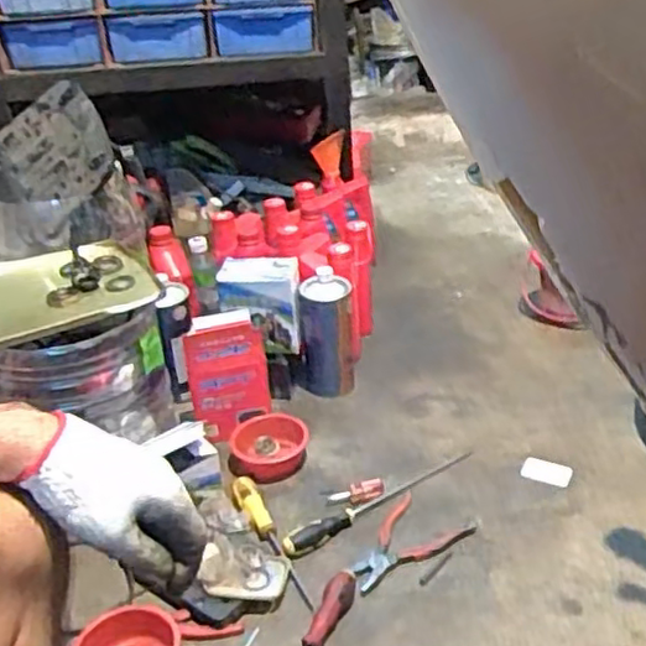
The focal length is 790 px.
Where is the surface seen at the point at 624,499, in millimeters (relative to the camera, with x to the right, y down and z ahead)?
(442, 258, 1135)

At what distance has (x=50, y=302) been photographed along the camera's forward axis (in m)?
1.136

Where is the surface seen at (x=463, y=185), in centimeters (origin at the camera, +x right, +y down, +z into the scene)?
(41.4, -40.6, 232.8)

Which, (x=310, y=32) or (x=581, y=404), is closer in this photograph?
(x=581, y=404)

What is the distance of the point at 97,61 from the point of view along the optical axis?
5.675 ft

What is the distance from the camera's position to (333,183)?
1.749 m

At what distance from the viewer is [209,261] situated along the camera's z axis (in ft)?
5.076

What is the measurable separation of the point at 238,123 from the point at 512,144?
198.5cm

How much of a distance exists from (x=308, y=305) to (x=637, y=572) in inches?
25.86

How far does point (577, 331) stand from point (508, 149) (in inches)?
51.74

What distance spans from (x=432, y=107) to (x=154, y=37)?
106.9 centimetres

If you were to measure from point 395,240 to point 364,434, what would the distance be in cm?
94.0

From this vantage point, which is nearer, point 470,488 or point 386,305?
point 470,488

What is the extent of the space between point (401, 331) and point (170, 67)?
2.467ft

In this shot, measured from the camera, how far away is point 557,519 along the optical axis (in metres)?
1.116

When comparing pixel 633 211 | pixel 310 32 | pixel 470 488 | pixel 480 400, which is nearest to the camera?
pixel 633 211

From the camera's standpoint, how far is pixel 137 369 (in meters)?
1.145

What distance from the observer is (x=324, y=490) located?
1.192 m

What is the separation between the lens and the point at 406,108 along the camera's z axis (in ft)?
8.150

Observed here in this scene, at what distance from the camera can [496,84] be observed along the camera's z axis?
11.69 inches

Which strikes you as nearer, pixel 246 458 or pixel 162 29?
pixel 246 458

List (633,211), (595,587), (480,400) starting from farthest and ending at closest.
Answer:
(480,400) → (595,587) → (633,211)

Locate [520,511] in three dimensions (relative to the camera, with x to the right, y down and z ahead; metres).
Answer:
(0.288, 0.275, 1.135)
